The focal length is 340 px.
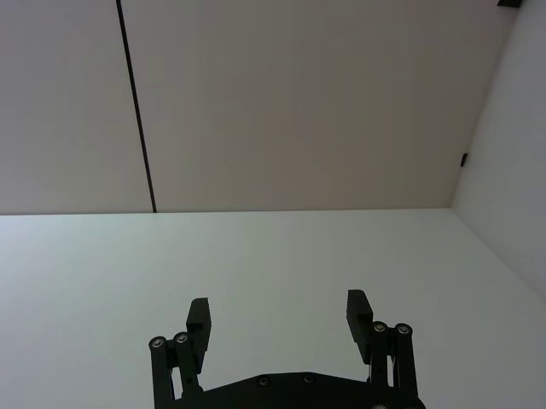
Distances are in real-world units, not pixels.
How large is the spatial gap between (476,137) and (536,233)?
137 millimetres

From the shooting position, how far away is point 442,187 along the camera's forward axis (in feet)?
1.517

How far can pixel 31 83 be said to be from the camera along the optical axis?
36.3 cm

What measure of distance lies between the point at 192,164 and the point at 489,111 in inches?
14.39

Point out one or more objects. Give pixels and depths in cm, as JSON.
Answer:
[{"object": "table", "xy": [256, 247], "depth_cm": 40.6}]

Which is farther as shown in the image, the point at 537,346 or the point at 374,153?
the point at 374,153

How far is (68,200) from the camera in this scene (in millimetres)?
440

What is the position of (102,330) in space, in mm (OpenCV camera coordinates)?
(-151, 114, 302)

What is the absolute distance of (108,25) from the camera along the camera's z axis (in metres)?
0.339

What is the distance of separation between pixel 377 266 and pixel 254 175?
18.8 centimetres

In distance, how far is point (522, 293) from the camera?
0.352 metres

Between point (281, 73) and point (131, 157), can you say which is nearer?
point (281, 73)

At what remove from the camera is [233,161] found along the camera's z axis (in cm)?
42.5

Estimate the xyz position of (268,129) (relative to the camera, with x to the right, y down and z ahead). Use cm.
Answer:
(-0.2, -9.0, 40.6)

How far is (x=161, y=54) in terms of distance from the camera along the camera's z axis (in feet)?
1.167

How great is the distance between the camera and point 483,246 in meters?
0.416

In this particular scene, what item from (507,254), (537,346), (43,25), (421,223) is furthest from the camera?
(421,223)

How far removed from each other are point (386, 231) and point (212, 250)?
225 millimetres
